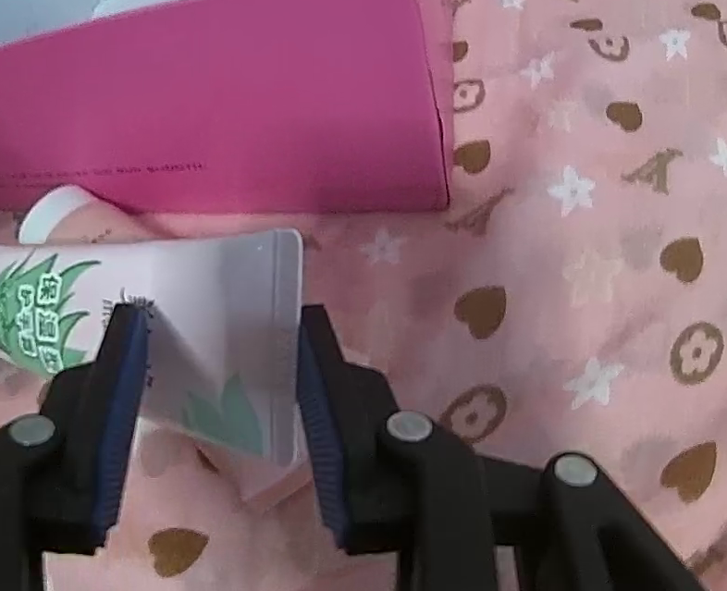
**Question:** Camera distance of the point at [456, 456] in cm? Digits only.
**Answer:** 8.2

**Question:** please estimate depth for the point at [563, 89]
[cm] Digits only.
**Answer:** 23.2

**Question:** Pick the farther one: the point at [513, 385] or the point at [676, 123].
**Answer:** point at [676, 123]

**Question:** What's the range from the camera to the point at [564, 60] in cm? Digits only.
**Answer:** 23.7

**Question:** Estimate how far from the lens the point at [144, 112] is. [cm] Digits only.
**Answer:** 19.1

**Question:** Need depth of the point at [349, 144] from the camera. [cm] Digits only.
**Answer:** 19.4

